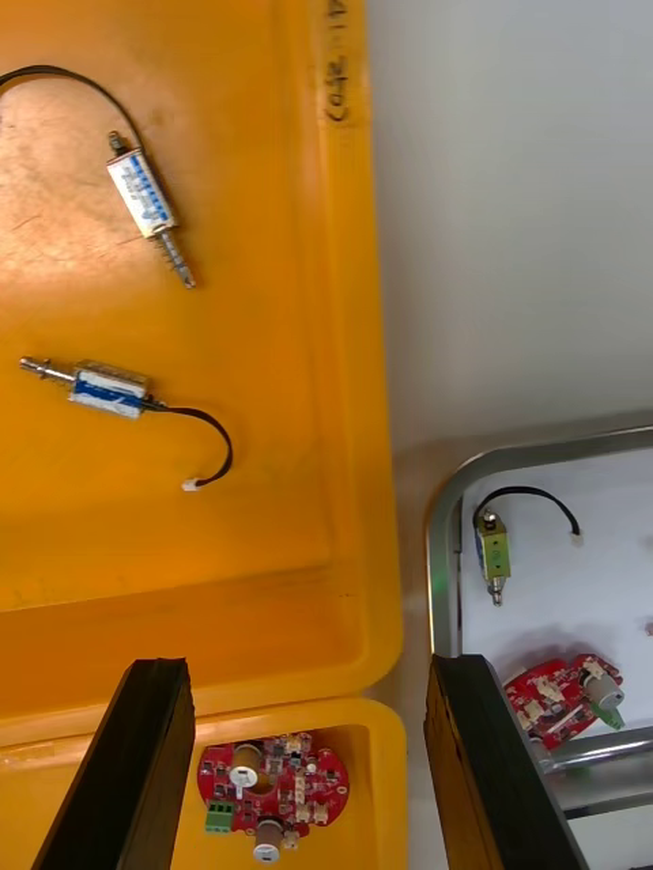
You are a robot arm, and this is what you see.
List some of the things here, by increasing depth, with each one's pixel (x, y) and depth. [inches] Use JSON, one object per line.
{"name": "small metal solenoid", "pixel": [135, 181], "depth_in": 7.8}
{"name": "small metal solenoid", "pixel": [102, 386], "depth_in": 8.8}
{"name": "small metal solenoid", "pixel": [491, 534], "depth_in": 10.6}
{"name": "yellow plastic tray", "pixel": [275, 582], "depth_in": 10.9}
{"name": "yellow plastic tray", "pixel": [370, 833], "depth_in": 11.1}
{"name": "red circuit board", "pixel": [301, 785], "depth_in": 12.1}
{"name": "red circuit board", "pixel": [548, 700], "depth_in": 12.3}

